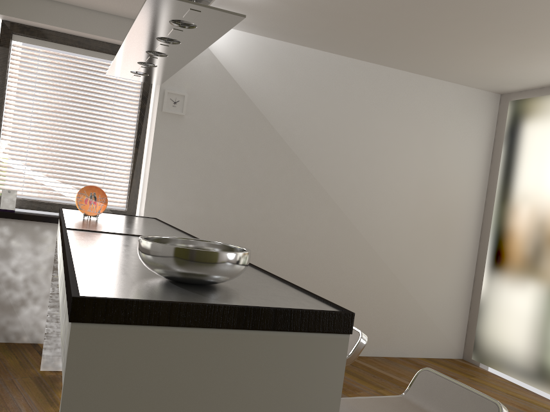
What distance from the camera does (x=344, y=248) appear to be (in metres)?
5.30

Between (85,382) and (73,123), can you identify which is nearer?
(85,382)

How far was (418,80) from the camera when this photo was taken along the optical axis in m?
5.48

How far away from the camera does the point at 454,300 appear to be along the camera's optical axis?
5789 mm

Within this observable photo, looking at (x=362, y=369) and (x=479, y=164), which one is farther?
(x=479, y=164)

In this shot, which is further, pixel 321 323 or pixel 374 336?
pixel 374 336

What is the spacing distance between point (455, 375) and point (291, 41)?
3.35 metres

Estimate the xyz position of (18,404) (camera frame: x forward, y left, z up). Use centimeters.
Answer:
(329, 149, -116)

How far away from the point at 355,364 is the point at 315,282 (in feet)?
2.69

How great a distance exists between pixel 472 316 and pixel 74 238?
4.68 meters

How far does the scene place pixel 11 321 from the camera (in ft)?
14.4

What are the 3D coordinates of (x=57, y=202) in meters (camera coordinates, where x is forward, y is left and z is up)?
(4.63, 1.77, 0.03)

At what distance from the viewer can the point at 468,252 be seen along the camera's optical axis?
5.82 meters

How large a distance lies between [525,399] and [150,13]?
4.37 metres

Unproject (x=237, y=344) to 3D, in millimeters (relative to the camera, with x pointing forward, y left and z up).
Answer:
(1295, 86, -317)

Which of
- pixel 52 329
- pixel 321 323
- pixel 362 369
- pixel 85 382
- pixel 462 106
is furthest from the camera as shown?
pixel 462 106

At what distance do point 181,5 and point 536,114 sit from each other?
441 cm

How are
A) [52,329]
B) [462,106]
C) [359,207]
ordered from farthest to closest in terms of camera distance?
[462,106], [359,207], [52,329]

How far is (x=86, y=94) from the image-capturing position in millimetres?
4694

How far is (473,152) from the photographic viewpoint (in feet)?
18.9

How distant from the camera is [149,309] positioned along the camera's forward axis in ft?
3.99

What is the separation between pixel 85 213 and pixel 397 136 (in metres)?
3.20

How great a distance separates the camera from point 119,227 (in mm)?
3005
